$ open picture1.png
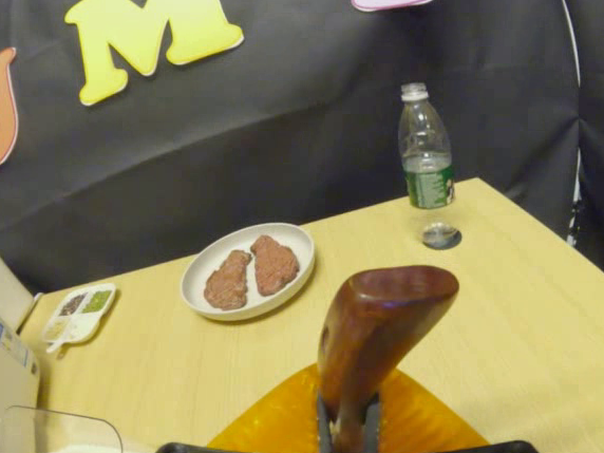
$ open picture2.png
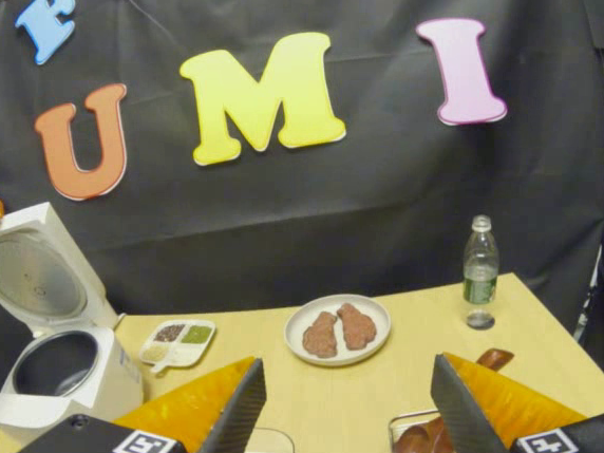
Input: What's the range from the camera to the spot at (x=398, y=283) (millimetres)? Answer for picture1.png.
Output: 79 millimetres
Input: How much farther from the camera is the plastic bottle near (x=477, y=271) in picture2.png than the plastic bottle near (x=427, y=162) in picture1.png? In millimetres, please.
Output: 144 millimetres
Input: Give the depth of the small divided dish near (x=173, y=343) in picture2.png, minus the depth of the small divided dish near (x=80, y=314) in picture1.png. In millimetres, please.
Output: 171 millimetres
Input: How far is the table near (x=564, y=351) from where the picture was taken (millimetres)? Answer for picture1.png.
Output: 216 millimetres
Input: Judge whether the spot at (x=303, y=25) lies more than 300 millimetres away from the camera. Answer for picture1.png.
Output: yes
